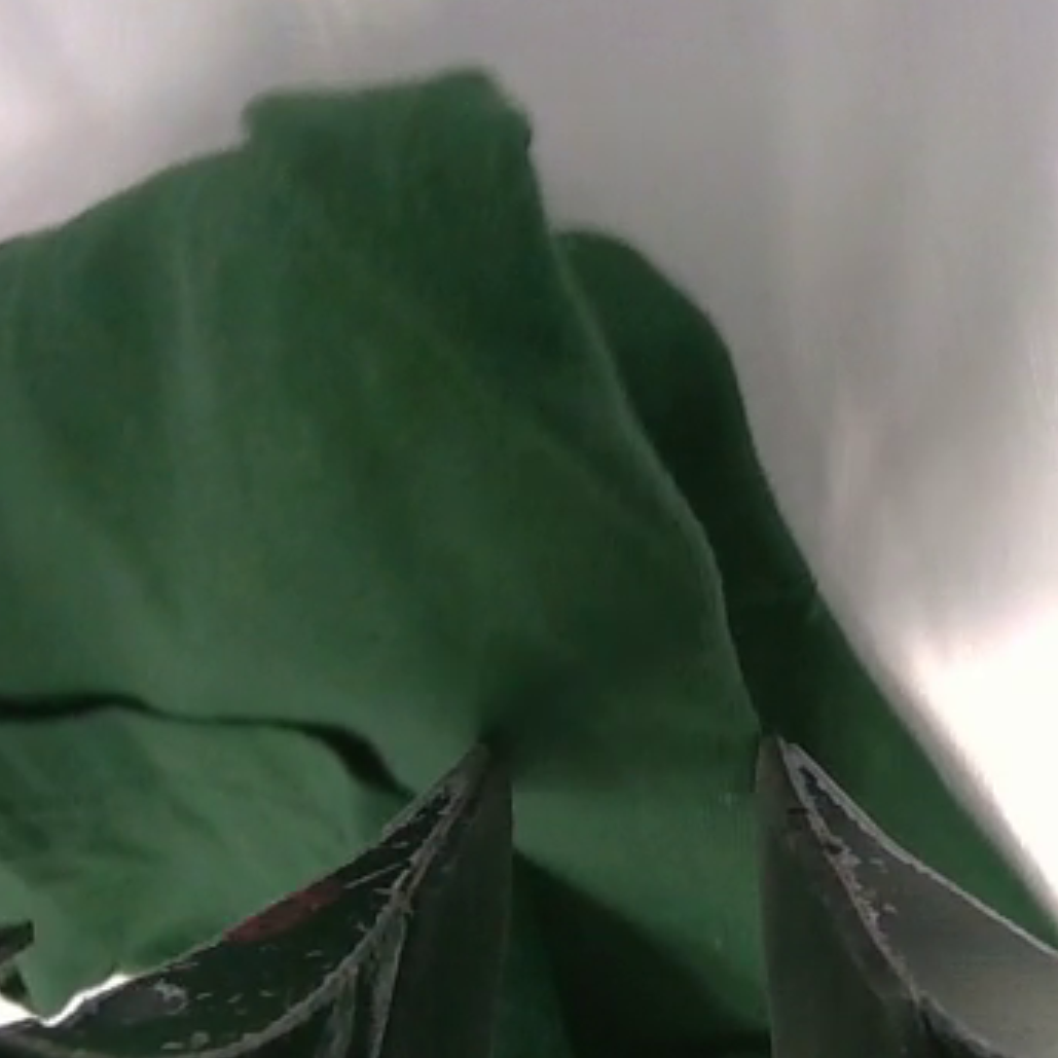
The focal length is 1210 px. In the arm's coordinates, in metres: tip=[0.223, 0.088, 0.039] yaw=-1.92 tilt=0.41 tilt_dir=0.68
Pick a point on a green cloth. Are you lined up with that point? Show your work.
Green cloth: pixel (319, 473)
Spot straight below the gripper: (659, 724)
Error right in the picture ≈ -0.040 m
Error up in the picture ≈ 0.032 m
Picture right, in the arm's axes = (cos(yaw), sin(yaw)) = (cos(-1.92), sin(-1.92)) = (-0.342, -0.940)
Picture up, in the arm's axes = (-sin(yaw), cos(yaw)) = (0.940, -0.342)
Move = error right × picture right + error up × picture up = -0.040 × (-0.342, -0.940) + 0.032 × (0.940, -0.342) = (0.044, 0.027) m
New position = tip + move = (0.223, 0.088) + (0.044, 0.027) = (0.267, 0.115) m
Length of the move = √(0.044² + 0.027²) = 0.052 m
Lined up (within 0.02 m)? 0.052 ≥ 0.02, so no
